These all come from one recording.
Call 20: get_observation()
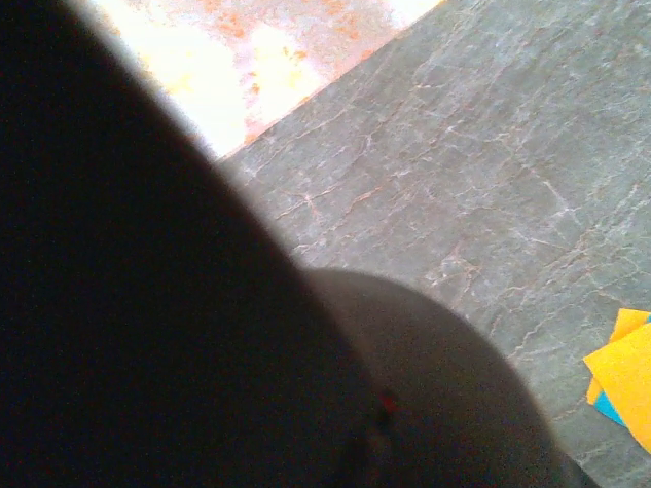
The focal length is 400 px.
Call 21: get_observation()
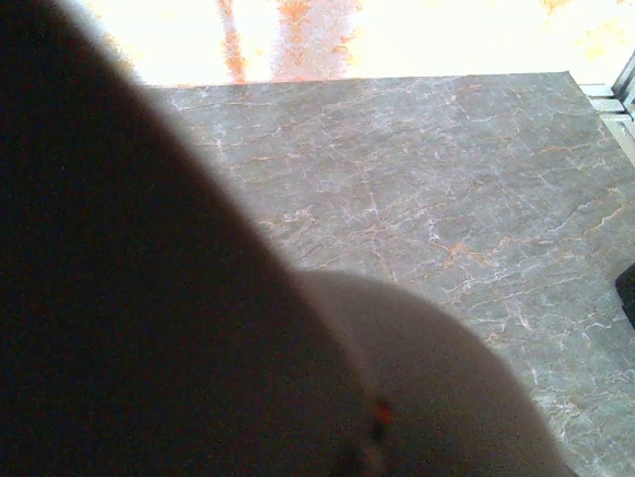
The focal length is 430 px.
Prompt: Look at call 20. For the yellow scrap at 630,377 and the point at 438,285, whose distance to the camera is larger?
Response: the point at 438,285

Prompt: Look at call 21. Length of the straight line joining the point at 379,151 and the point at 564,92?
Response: about 0.249 m

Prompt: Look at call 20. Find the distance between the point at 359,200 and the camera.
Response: about 0.298 m

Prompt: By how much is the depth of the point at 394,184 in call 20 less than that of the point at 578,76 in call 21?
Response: 0.249 m

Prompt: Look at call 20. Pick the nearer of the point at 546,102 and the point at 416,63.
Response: the point at 546,102

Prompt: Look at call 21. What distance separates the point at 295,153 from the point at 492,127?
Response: about 0.219 m

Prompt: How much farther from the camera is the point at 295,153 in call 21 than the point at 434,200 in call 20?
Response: 0.187 m

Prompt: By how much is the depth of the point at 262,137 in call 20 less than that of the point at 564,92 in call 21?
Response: 0.105 m

